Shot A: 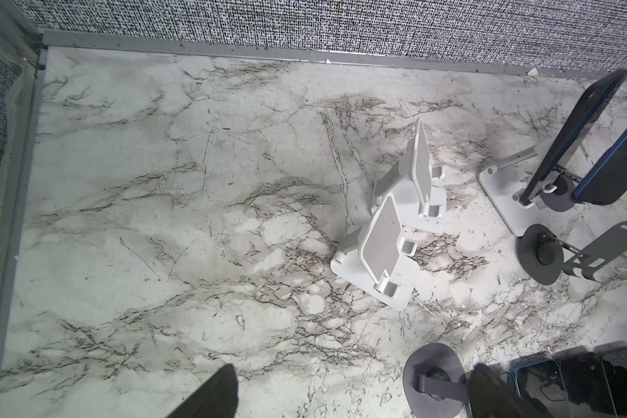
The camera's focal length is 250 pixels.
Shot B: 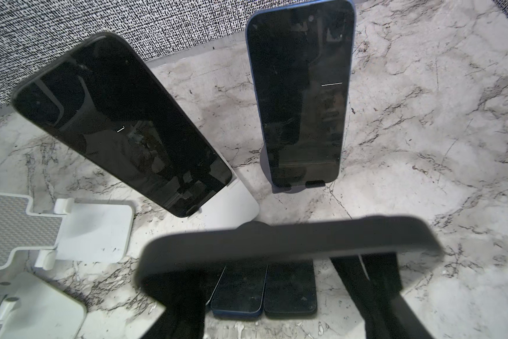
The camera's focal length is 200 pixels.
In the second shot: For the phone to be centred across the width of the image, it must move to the right.
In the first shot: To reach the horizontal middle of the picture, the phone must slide left.
